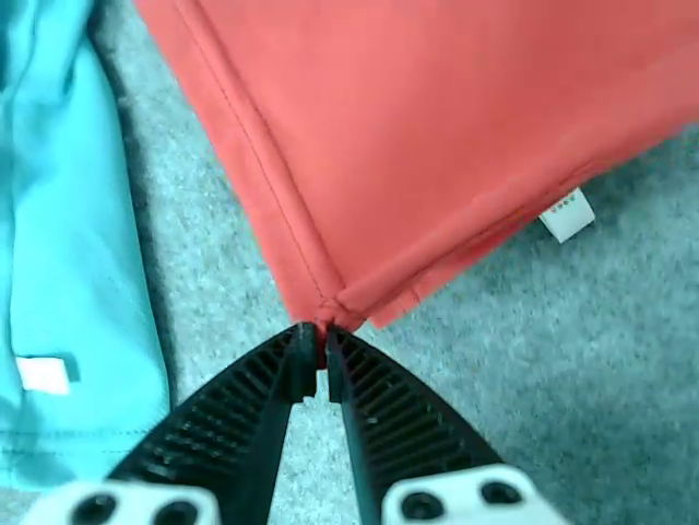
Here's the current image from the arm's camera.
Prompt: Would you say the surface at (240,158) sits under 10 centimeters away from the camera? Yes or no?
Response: No

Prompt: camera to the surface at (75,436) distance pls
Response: 17.2 centimeters

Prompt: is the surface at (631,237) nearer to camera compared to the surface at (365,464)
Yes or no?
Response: No

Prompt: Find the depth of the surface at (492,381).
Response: 17.5 centimeters

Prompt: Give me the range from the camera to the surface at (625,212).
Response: 16.5 centimeters

